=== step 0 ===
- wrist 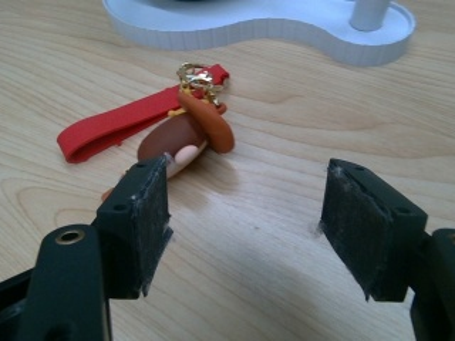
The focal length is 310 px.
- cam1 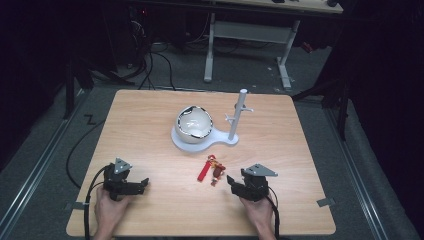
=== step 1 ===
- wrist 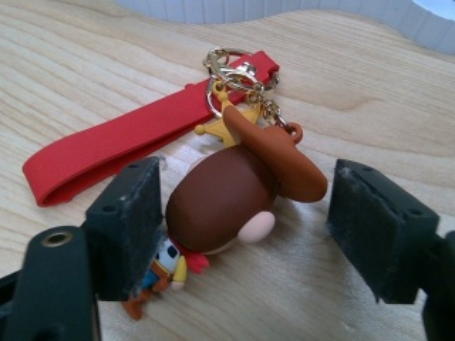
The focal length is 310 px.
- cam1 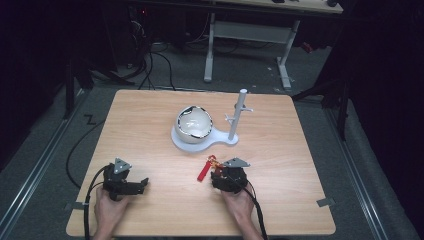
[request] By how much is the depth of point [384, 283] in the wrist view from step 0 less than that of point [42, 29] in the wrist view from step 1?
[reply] 8.5 cm
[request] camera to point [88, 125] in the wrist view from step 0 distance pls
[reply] ~16.8 cm
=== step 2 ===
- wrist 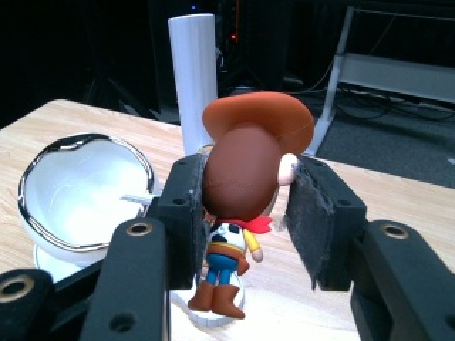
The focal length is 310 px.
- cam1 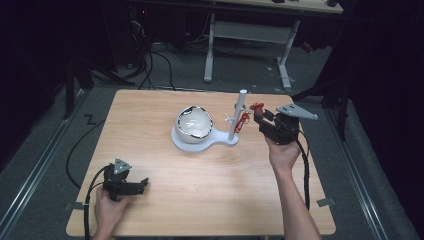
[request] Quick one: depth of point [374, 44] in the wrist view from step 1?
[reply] ~14.8 cm
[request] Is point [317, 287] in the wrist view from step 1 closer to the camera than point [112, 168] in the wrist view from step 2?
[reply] Yes
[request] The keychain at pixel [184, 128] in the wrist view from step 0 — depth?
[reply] ~14.2 cm
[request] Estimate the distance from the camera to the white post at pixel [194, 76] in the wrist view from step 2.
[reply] ~12.7 cm
